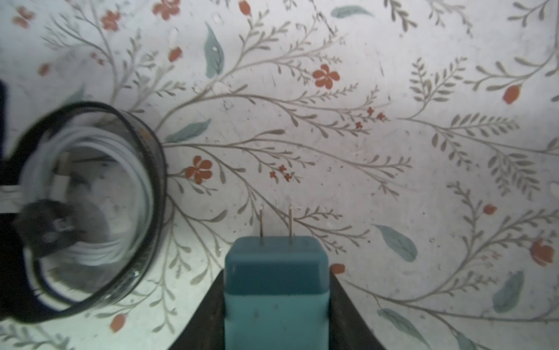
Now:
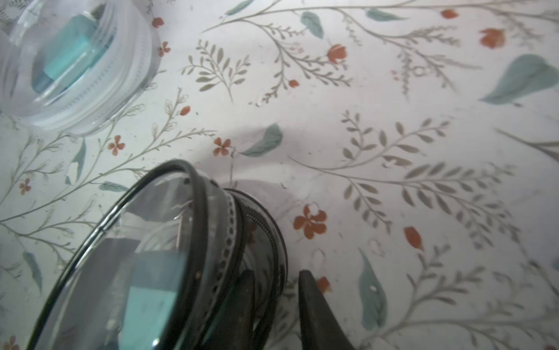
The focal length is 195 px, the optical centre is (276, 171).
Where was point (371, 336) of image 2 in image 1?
[212, 80]
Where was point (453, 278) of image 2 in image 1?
[270, 31]
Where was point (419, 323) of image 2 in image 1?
[245, 65]
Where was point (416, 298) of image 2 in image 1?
[244, 49]
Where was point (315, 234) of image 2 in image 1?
[171, 14]
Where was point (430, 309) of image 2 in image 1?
[253, 55]
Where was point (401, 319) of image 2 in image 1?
[233, 65]
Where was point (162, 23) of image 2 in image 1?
out of view
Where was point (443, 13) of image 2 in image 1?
out of view
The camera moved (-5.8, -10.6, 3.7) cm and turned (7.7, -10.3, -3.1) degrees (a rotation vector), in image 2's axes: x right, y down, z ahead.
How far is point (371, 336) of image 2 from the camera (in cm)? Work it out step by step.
In image 1: (212, 80)
Lens distortion: small, but non-square pixels can throw off triangulation
Depth ≈ 8.9 cm
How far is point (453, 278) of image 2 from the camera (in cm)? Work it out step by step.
In image 1: (270, 31)
Lens distortion: small, but non-square pixels can throw off triangulation
Depth ≈ 8.7 cm
